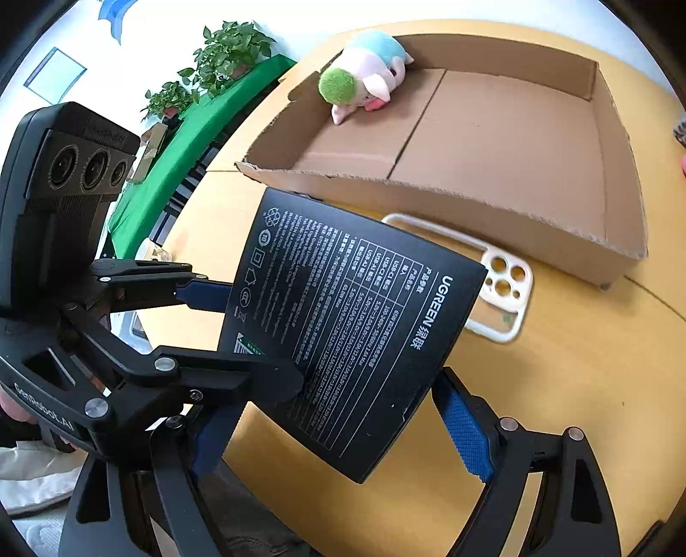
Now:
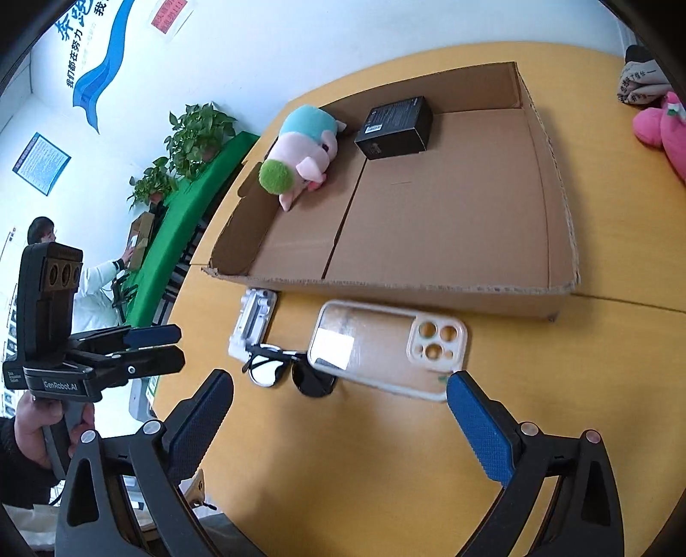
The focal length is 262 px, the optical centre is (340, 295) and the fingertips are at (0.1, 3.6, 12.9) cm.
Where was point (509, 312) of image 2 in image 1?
[573, 271]
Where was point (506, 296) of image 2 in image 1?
[585, 245]
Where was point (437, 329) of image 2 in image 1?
[508, 266]
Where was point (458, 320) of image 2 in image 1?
[527, 264]
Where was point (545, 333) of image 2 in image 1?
[597, 300]
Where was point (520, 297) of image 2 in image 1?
[595, 252]
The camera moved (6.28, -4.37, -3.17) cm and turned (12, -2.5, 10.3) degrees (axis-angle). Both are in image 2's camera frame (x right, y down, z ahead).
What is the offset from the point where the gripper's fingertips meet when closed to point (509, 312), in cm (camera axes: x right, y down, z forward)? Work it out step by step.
Same point in image 1: (573, 271)
Lens distortion: too large to triangulate
Estimated depth ≈ 18.0 cm
Right of the camera ≈ 13.7 cm
Down from the camera ≈ 1.4 cm
Offset = (right, down, depth) - fingertips = (13.7, 1.4, 18.0) - (0.1, 3.6, 12.9) = (13.6, -2.2, 5.1) cm
Between the fingers? no
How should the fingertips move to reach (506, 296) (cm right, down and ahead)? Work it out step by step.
Same point in image 1: (585, 245)
Lens distortion: too large to triangulate
Estimated depth ≈ 14.2 cm
Right of the camera ≈ 10.6 cm
Down from the camera ≈ 0.1 cm
Offset = (right, down, depth) - fingertips = (10.6, 0.1, 14.2) - (0.1, 3.6, 12.9) = (10.5, -3.5, 1.3) cm
Between the fingers? no
